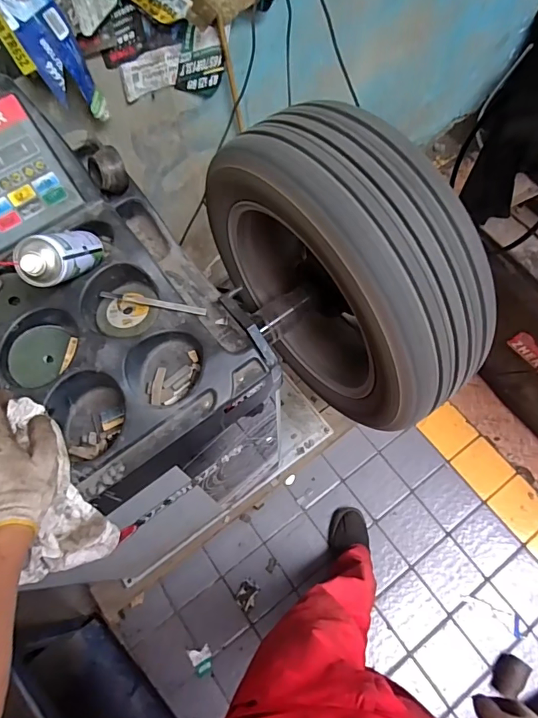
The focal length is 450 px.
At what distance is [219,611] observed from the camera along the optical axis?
132.1cm

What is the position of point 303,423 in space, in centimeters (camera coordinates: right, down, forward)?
(10.7, 19.8, 138.8)

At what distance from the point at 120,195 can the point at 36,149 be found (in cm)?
13.6

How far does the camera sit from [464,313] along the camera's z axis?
0.656m

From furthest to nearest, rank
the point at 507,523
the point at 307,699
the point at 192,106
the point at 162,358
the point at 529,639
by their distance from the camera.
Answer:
1. the point at 507,523
2. the point at 529,639
3. the point at 192,106
4. the point at 162,358
5. the point at 307,699

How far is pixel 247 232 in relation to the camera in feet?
3.189

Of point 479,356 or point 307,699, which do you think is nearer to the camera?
point 307,699

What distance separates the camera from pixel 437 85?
5.802ft

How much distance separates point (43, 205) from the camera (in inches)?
28.22

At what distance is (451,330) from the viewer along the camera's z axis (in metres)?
0.655

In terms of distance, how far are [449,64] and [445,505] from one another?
1.611m

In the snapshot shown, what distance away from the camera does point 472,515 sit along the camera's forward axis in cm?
139.3

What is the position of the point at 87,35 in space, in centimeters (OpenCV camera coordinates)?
(-34.0, -60.5, 85.1)

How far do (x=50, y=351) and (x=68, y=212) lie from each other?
23.2 cm

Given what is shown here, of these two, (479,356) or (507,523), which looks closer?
(479,356)

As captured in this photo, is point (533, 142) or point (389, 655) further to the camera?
point (389, 655)

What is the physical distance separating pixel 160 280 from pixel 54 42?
507 mm

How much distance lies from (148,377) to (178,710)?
3.505ft

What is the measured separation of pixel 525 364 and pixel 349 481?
640mm

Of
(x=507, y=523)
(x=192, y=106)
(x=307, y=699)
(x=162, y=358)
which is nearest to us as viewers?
(x=307, y=699)

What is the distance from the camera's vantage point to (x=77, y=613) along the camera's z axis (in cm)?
132.6

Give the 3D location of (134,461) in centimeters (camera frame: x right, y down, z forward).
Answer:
(-18.3, 14.0, 61.8)

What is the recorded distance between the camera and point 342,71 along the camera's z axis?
1.192m
